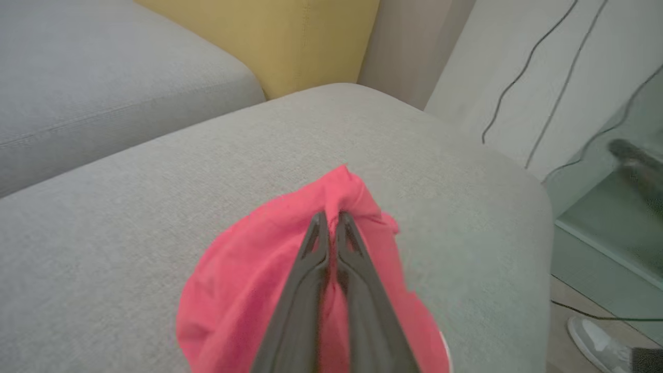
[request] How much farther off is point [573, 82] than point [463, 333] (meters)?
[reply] 0.497
